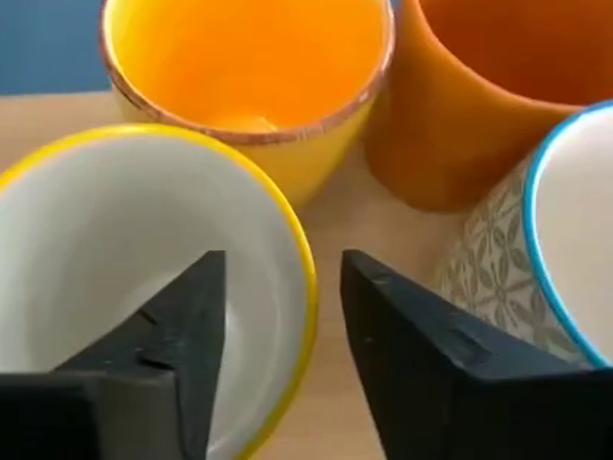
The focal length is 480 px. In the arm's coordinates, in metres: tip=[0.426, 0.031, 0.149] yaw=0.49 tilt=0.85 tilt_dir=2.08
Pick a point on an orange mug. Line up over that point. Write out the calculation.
Orange mug: at (540, 21)
Going straight down, the gripper lands at: (294, 274)
Gap right in the picture ≈ 0.102 m
Gap up in the picture ≈ 0.113 m
Picture right, in the arm's axes = (cos(yaw), sin(yaw)) = (cos(0.49), sin(0.49)) = (0.882, 0.471)
Picture up, in the arm's axes = (-sin(yaw), cos(yaw)) = (-0.471, 0.882)
Move = gap right × picture right + gap up × picture up = 0.102 × (0.882, 0.471) + 0.113 × (-0.471, 0.882) = (0.037, 0.148) m
Target = tip + move = (0.426, 0.031) + (0.037, 0.148) = (0.463, 0.179) m
Distance to move = √(0.037² + 0.148²) = 0.153 m
Lined up to begin with (within 0.02 m)? 0.153 ≥ 0.02, so no
